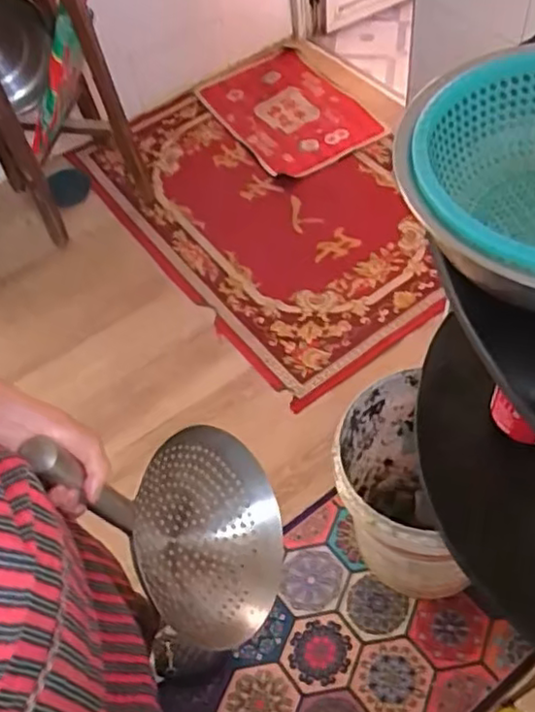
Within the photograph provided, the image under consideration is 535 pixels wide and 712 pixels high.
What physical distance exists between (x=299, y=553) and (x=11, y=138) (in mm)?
1293

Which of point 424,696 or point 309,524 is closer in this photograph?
point 424,696

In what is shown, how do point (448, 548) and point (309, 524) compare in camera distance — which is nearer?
point (448, 548)

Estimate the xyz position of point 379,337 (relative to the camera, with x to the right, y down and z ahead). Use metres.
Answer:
(0.268, -0.043, 1.575)

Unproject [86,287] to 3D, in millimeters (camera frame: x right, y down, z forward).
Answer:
(-508, -190, 1918)

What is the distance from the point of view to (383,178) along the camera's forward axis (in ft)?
6.312

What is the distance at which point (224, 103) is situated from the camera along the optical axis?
224.6 centimetres

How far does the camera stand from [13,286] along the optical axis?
6.440 feet

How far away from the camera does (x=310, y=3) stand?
2243mm

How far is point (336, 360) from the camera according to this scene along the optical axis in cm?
155.2

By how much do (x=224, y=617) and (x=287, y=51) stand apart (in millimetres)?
1969

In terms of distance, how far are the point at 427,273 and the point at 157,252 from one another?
754mm

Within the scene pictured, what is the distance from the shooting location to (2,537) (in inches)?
13.14

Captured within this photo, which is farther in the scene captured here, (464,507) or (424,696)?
(424,696)

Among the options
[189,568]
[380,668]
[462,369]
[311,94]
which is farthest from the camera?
[311,94]

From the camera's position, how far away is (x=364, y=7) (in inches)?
91.16

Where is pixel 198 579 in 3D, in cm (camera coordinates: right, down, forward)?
(-9.0, 29.6, 86.4)

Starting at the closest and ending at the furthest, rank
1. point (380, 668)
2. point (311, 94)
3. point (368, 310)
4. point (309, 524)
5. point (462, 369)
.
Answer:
point (462, 369) → point (380, 668) → point (309, 524) → point (368, 310) → point (311, 94)

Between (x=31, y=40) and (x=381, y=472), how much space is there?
5.092 feet

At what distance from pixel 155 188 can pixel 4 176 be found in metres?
0.435

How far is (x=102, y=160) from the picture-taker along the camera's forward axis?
2.148m

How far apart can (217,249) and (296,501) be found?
0.800m

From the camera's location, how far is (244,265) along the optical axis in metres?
1.811
